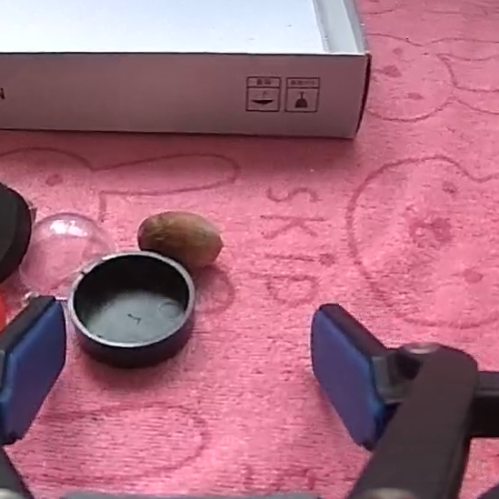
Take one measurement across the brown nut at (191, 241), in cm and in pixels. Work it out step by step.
Actual span ≈ 2.4 cm
Endpoints: (144, 221), (219, 253)
Apparent span = sqrt((219 - 144)^2 + (253 - 221)^2) = 82 px
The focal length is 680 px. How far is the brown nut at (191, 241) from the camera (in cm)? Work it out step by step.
Distance = focal length * actual span / apparent span = 680 * 2.4 / 82 = 19.9 cm
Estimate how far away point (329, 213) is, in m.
0.219
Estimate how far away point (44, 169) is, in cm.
24.0
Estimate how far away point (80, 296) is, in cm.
18.0
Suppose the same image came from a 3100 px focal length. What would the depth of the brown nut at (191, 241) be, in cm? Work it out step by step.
Distance = focal length * actual span / apparent span = 3100 * 2.4 / 82 = 90.7 cm
